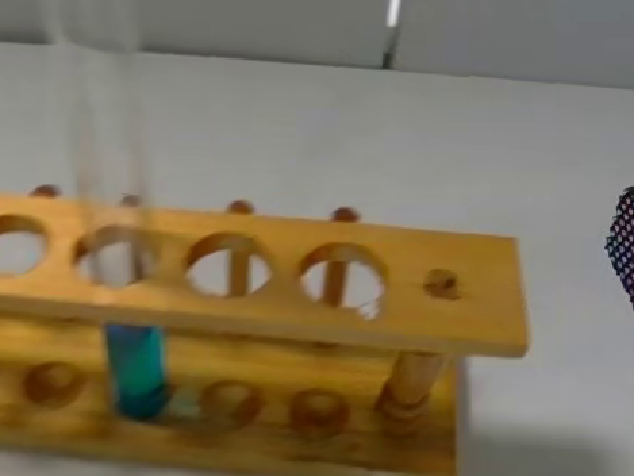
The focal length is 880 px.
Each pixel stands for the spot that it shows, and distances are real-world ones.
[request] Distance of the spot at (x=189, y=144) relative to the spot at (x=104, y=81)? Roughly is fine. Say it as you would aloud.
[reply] Twenty centimetres
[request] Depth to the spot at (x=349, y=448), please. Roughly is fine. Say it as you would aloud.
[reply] Twenty-eight centimetres
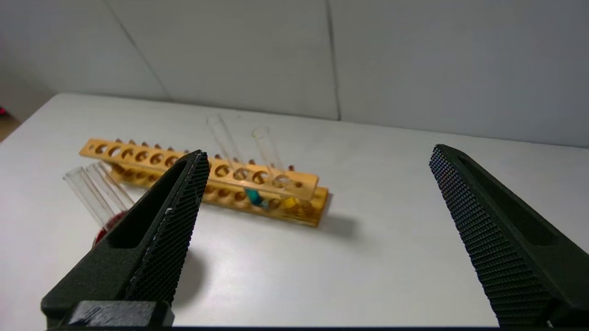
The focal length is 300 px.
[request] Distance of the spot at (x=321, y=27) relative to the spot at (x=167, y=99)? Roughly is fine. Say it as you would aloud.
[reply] Forty-three centimetres
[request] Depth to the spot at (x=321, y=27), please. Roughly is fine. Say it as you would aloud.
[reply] Forty-two centimetres
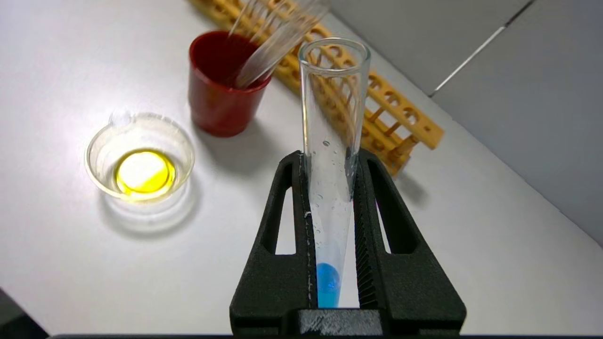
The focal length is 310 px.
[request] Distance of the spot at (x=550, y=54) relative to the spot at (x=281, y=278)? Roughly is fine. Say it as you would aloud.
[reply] Fifty-one centimetres
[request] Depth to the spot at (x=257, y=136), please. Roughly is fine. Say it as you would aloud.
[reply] Thirty-eight centimetres
